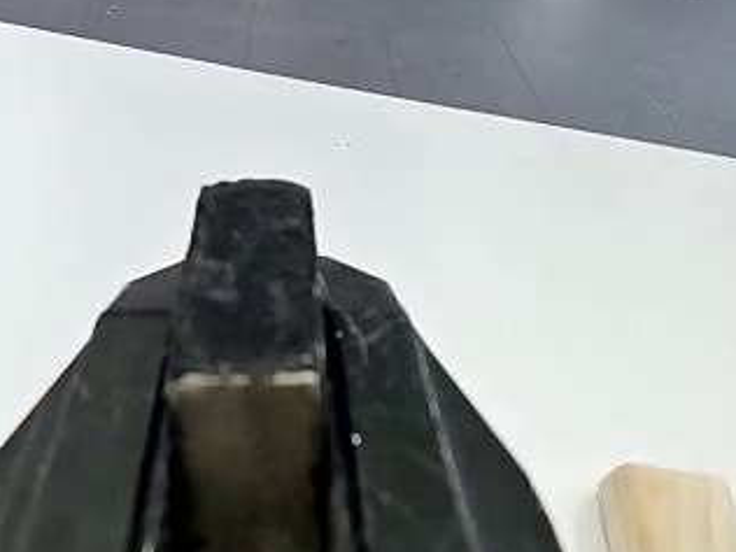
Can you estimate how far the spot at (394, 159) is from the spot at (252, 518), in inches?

14.0 in

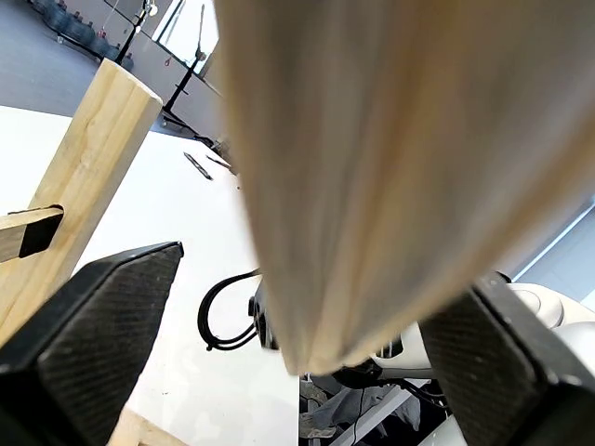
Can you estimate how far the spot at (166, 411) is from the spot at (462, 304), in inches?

12.2 in

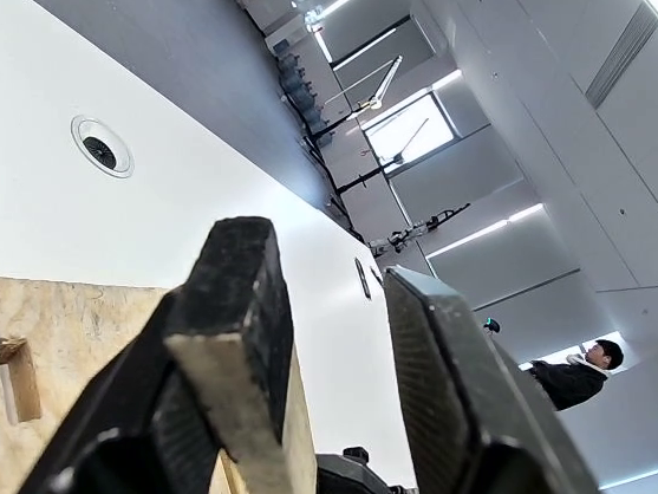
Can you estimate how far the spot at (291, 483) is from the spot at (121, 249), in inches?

10.1 in

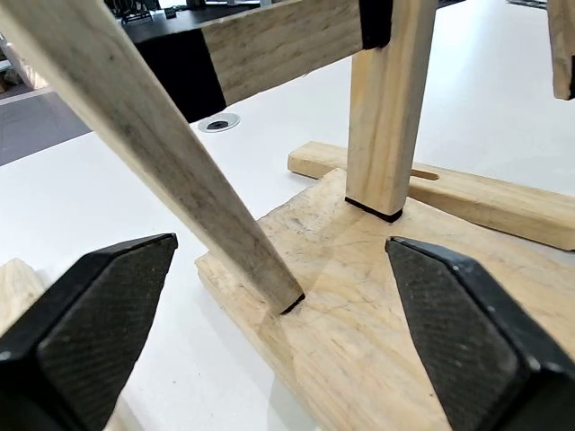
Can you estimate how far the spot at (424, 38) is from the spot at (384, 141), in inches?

1.9 in

